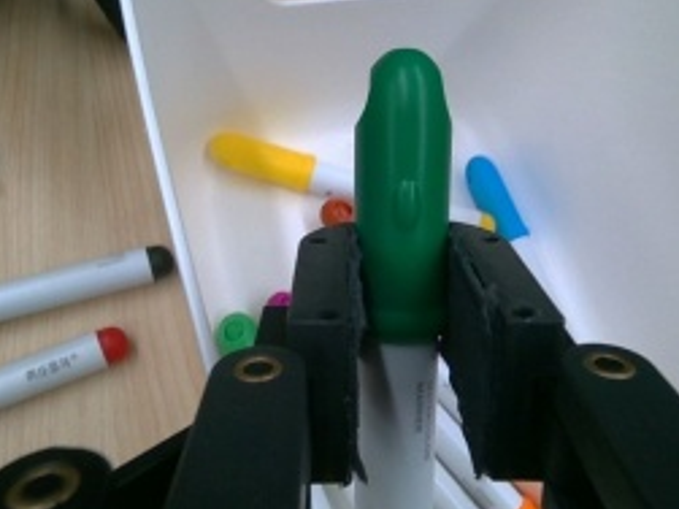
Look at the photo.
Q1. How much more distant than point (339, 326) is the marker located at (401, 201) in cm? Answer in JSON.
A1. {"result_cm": 2.3}

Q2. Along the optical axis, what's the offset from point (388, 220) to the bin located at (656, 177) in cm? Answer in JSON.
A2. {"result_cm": 12.5}

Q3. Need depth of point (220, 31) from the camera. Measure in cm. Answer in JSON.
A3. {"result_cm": 21.0}

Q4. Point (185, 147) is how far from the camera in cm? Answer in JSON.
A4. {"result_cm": 24.8}

